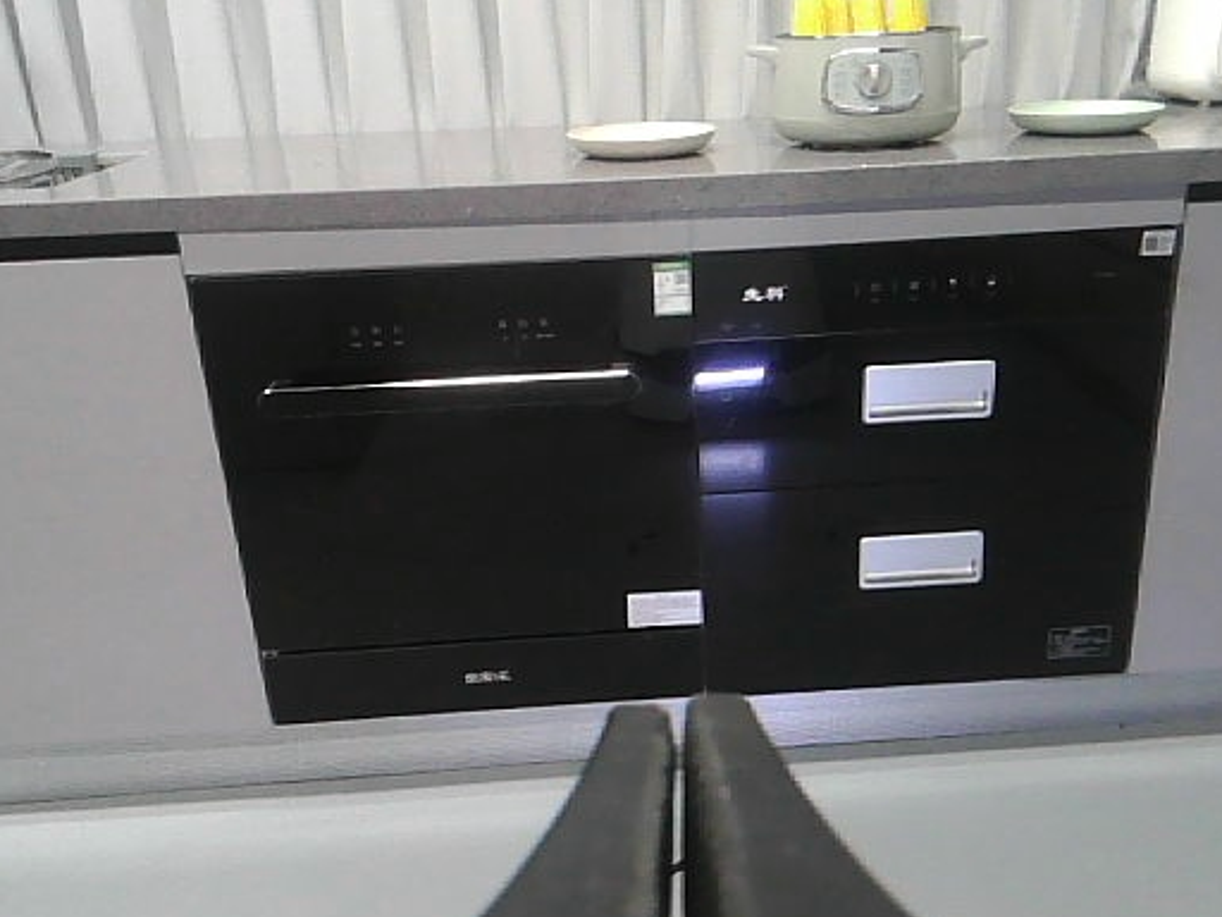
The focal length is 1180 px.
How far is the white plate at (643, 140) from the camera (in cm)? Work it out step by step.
True span ≈ 17.0 cm
Edge pixels: (571, 140), (707, 140)
Apparent span = 707 − 571 = 136 px
Depth = focal length × true span / apparent span = 1180 × 17.0 / 136 = 147.5 cm
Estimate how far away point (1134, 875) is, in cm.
142.4
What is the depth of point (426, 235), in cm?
135.6
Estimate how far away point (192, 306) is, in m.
1.364
